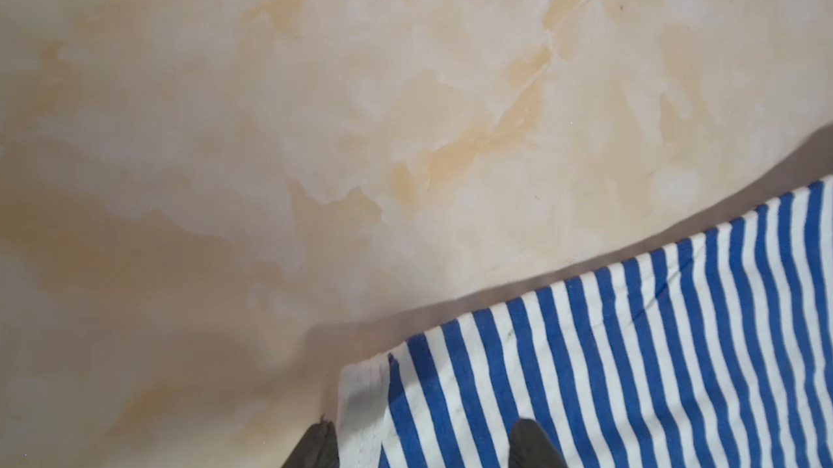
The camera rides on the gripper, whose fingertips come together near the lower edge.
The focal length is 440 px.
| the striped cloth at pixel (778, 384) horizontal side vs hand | Right. |
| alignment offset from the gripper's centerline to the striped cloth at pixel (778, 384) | Right by 12.4 cm; down by 2.9 cm. |
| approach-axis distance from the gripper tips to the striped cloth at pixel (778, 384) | 4.4 cm. |
